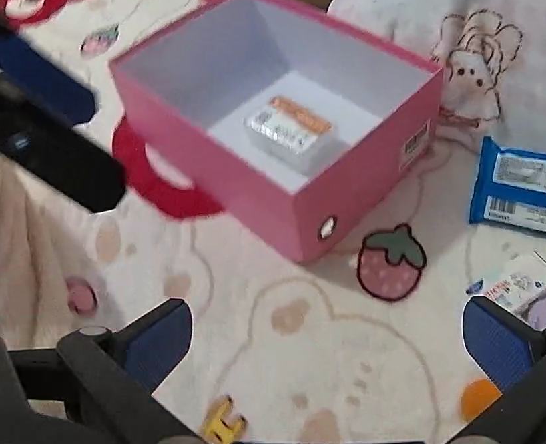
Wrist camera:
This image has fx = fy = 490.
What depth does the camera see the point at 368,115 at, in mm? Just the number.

553

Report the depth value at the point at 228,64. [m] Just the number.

0.621

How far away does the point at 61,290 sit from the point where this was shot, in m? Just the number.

0.422

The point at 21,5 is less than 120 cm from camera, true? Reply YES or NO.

YES.

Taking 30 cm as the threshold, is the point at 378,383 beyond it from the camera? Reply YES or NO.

YES.

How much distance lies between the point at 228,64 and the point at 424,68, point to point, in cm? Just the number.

27.5

